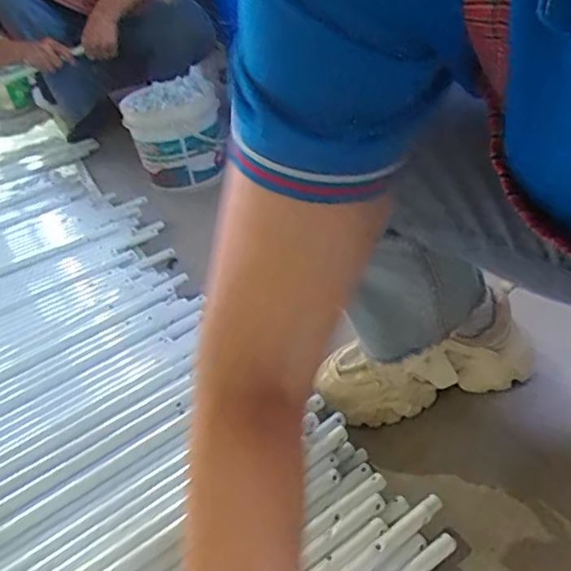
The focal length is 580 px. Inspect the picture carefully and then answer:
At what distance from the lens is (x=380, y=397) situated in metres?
0.659

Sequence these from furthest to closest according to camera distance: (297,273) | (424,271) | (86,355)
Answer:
(86,355), (424,271), (297,273)

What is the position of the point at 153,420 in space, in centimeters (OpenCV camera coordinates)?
(-15.4, 15.8, 67.2)

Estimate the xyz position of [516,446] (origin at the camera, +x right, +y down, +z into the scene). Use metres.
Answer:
(0.263, 0.184, 0.657)

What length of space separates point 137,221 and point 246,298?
951 mm

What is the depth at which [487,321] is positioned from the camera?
2.124 feet

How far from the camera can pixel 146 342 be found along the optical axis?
82.2cm

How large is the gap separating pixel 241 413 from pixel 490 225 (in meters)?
0.233

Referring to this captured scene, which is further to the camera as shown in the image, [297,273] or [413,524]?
[413,524]

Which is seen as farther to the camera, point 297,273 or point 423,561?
point 423,561

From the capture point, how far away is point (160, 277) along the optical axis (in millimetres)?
983

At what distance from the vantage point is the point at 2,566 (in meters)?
0.549

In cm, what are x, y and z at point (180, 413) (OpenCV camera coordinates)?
(-12.4, 15.1, 67.9)

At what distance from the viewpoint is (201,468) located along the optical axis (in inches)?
11.21

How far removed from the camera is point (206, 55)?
1.557 m

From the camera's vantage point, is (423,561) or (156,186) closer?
(423,561)

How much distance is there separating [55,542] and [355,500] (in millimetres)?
291

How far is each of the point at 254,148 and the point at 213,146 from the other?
3.810ft

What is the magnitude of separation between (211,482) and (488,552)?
36.2cm

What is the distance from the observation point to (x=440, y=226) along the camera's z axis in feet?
1.327

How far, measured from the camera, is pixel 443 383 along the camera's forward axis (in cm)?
67.2

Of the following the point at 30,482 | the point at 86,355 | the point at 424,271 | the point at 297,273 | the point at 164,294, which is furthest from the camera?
the point at 164,294

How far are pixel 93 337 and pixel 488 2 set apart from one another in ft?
2.469
